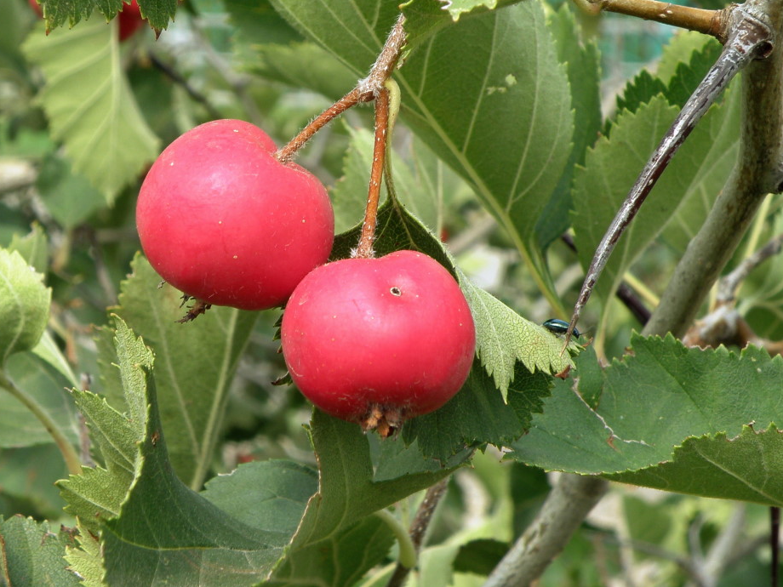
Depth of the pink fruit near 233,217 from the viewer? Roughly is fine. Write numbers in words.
fifteen centimetres
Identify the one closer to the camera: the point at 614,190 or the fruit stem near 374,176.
the fruit stem near 374,176
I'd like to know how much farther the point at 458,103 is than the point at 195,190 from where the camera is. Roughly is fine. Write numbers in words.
four centimetres
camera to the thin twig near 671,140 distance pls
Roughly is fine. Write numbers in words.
fourteen centimetres
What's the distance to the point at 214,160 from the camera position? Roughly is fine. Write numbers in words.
fifteen centimetres
